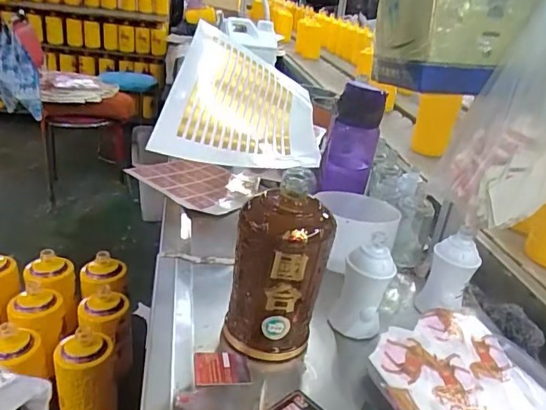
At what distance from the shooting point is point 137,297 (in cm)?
156.5

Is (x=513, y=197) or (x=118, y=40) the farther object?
(x=118, y=40)

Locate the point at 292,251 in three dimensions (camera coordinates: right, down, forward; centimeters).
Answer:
(1.8, 4.2, 43.6)

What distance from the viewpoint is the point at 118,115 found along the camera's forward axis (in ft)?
6.031

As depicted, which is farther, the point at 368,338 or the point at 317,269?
the point at 368,338

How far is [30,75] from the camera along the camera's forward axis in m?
1.667

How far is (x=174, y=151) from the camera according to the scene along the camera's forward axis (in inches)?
28.49

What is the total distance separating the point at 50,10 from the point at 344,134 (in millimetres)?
2037

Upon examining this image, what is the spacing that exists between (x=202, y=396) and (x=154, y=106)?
6.588ft

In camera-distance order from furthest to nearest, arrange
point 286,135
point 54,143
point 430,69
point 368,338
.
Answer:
1. point 54,143
2. point 286,135
3. point 368,338
4. point 430,69

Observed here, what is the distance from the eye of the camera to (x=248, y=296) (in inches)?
18.57

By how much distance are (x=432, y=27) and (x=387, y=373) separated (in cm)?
34.0

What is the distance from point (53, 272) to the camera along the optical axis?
92.3 centimetres

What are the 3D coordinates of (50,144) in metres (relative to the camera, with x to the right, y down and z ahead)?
(-0.971, -0.261, 2.157)

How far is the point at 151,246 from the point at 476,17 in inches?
62.45

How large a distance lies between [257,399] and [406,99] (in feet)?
3.553

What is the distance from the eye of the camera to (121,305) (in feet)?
2.815

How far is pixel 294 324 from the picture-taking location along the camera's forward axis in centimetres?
47.1

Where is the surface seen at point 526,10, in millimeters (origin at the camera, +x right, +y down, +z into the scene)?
(251, -191, 473)

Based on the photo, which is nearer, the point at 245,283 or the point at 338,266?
the point at 245,283

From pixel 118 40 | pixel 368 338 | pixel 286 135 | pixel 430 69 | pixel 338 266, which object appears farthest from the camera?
pixel 118 40

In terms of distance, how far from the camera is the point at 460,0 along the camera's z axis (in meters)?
0.466

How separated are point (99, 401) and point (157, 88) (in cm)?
161.3
